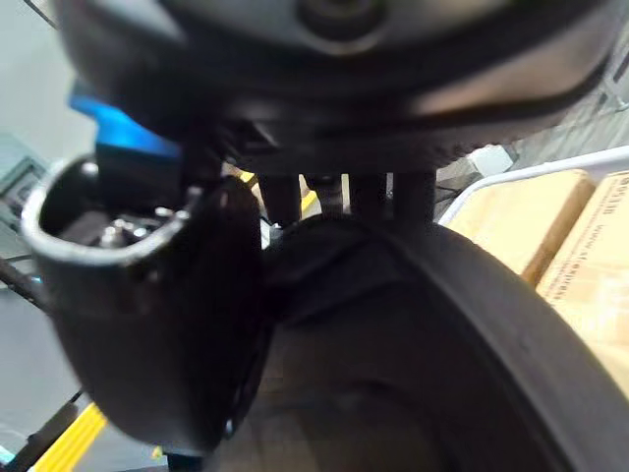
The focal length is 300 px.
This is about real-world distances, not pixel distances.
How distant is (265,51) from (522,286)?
0.068 m

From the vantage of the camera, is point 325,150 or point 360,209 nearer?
point 325,150

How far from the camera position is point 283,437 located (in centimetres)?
7.1

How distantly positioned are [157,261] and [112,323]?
14 mm

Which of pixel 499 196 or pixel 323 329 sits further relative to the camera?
pixel 499 196

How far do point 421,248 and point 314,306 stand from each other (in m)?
0.030

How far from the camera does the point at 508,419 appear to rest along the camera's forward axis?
0.047m

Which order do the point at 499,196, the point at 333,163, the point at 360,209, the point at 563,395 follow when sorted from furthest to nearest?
the point at 499,196
the point at 360,209
the point at 333,163
the point at 563,395

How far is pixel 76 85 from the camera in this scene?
51mm

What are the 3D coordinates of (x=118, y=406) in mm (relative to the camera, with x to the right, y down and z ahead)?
(-41, 33, 60)

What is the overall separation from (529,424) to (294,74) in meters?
0.064

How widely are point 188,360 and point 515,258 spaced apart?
1.026 feet

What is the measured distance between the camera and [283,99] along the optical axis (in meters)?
0.049

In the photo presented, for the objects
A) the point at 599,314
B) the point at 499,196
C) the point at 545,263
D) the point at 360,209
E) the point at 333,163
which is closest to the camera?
the point at 333,163

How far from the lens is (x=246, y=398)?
2.92 inches

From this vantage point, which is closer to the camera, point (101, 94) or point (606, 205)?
point (101, 94)

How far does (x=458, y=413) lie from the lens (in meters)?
0.055

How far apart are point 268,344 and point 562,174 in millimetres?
373

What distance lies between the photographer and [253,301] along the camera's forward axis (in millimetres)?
74

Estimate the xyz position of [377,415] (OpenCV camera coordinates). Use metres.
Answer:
(0.012, 0.036, 0.062)

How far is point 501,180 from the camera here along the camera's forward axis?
405mm

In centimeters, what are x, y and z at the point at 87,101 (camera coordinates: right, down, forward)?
(-4.0, -2.4, 5.1)

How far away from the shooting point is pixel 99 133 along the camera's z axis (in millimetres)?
52
